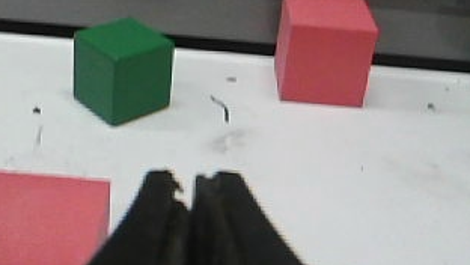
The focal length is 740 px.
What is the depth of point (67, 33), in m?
0.588
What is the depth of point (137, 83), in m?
0.472
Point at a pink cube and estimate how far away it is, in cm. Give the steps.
Location: (329, 30)
Endpoints: (277, 43), (372, 53)
Apparent size = √((372 - 277)² + (53 - 43)²) = 96 px
Real size ≈ 6.6 cm
Depth = focal length · real size / apparent size = 740 · 6.6 / 96 = 50.9 cm
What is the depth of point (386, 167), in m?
0.462
